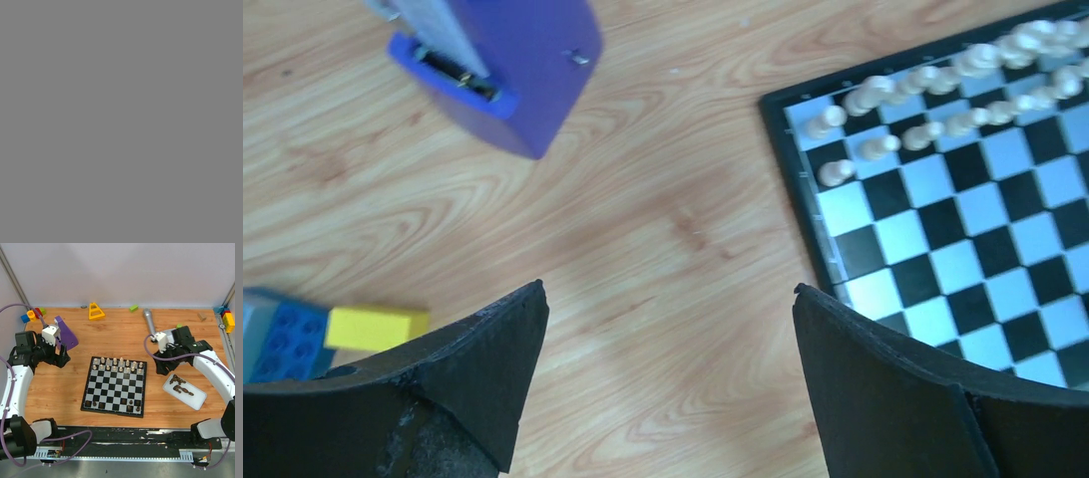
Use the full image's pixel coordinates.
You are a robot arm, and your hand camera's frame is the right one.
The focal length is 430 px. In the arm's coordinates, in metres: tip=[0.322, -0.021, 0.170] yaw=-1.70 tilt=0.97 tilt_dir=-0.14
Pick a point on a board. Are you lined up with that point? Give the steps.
Board: at (962, 229)
Going straight down, the gripper lands at: (666, 284)
Gap right in the picture: about 0.209 m
Gap up in the picture: about 0.041 m
Picture right, in the arm's axes = (cos(yaw), sin(yaw)) = (cos(-1.70), sin(-1.70)) = (-0.129, -0.992)
Picture up, in the arm's axes = (-sin(yaw), cos(yaw)) = (0.992, -0.129)
Move = gap right * picture right + gap up * picture up = 0.209 * (-0.129, -0.992) + 0.041 * (0.992, -0.129) = (0.014, -0.213) m
New position = tip + move = (0.322, -0.021) + (0.014, -0.213) = (0.336, -0.234) m
Length of the move = sqrt(0.014^2 + (-0.213)^2) = 0.213 m
Lined up (within 0.02 m)? 0.213 >= 0.02, so no
